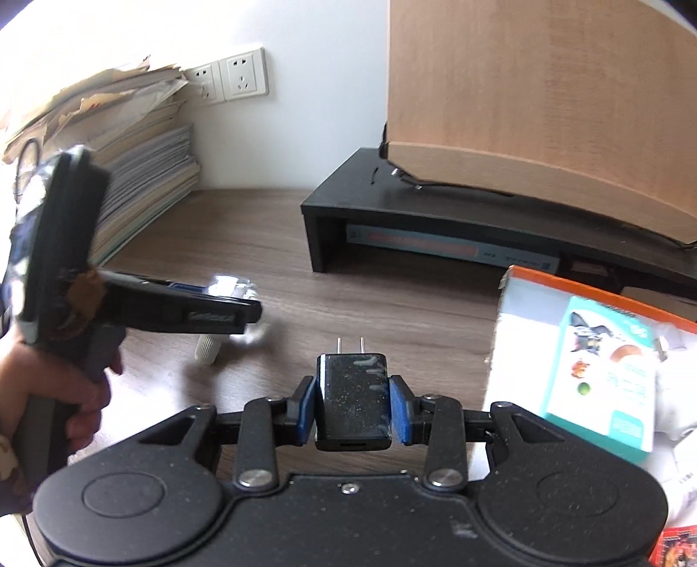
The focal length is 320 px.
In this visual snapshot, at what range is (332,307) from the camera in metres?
0.29

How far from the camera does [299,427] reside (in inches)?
3.70

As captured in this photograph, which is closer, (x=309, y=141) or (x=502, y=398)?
(x=502, y=398)

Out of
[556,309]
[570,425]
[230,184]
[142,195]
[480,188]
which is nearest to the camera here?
[570,425]

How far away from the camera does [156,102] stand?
350 millimetres

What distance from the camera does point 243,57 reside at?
0.38 m

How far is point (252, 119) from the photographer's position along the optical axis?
1.493 ft

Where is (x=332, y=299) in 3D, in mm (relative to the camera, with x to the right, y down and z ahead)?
(-18, -5, 301)

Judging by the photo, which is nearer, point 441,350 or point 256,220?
point 441,350

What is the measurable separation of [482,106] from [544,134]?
0.07 meters

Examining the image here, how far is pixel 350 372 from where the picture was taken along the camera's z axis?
0.14m

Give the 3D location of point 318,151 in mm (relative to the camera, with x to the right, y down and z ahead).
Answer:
(-52, -239, 464)

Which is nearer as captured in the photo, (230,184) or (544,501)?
(544,501)

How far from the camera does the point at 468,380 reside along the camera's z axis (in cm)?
22.3

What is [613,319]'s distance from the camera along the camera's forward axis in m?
0.16

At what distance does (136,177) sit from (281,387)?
0.43 metres

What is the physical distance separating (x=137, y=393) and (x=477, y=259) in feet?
1.16

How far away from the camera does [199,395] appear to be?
22.7 cm

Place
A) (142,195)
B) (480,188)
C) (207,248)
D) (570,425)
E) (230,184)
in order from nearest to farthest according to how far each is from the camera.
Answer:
(570,425) < (480,188) < (207,248) < (142,195) < (230,184)

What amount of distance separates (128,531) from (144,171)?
557 mm

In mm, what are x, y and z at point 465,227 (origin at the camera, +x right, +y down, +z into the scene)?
(94, -64, 252)

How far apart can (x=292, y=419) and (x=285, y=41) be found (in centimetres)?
50.3

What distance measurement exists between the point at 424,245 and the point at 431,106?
147mm
